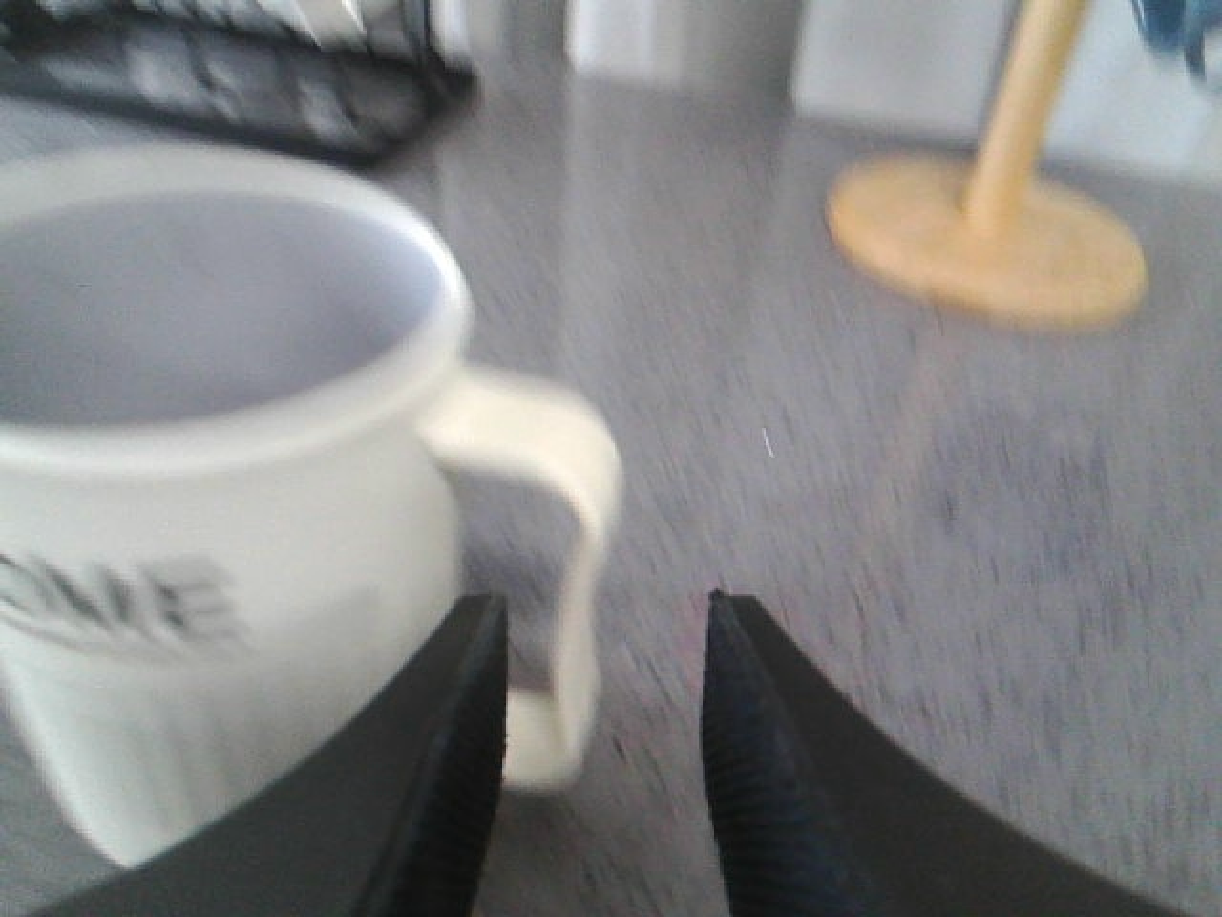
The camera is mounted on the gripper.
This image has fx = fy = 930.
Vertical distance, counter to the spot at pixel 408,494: 7.5 cm
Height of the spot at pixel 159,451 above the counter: 9.4 cm
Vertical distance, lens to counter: 16.7 cm
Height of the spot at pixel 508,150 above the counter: 0.0 cm
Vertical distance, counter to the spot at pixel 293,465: 9.0 cm
